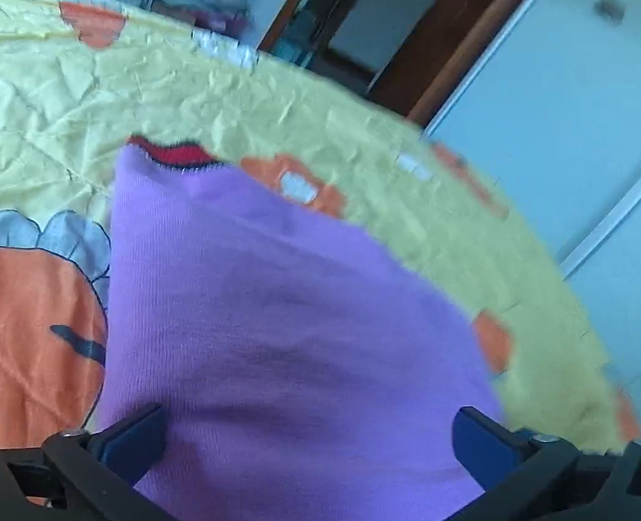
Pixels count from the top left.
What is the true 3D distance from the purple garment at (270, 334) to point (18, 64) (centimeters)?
approximately 31.6 cm
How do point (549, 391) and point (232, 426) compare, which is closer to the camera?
point (232, 426)
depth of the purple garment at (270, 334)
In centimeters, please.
approximately 19.1 cm
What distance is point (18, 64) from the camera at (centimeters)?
approximately 29.0 cm
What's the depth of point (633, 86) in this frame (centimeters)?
approximately 83.3 cm
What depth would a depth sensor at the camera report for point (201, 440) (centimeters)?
approximately 14.6 cm
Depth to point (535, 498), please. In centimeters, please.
approximately 6.4 cm
